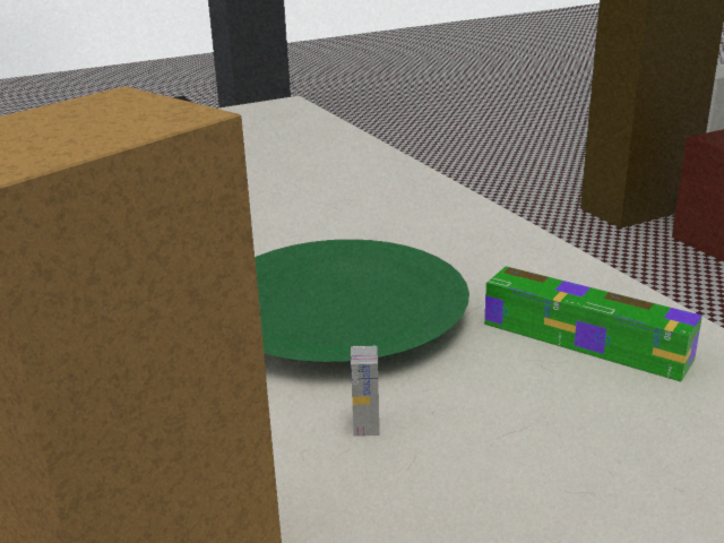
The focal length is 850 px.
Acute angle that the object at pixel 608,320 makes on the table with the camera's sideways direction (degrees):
35
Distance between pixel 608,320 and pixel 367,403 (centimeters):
18.9
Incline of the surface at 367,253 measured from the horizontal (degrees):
21
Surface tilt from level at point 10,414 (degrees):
90
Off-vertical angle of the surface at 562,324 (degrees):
0
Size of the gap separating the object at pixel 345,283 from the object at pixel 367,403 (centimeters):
3.8
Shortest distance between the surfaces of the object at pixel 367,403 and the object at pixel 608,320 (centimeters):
14.3
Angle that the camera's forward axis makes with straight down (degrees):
64
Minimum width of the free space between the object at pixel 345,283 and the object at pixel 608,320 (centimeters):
1.3
